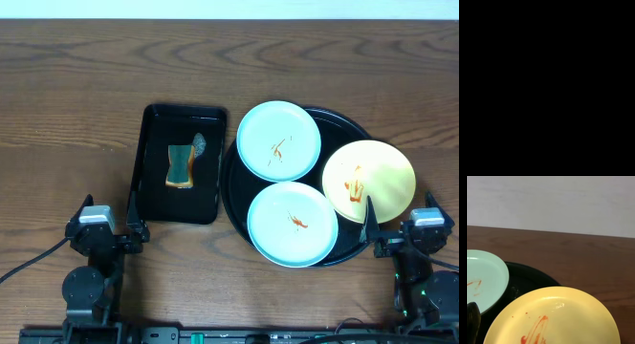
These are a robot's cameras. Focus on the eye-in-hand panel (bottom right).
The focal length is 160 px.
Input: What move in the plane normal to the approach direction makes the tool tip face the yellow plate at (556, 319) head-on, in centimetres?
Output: Right: 0.2 cm, down: 13.6 cm
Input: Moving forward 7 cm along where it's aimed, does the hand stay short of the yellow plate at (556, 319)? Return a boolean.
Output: True
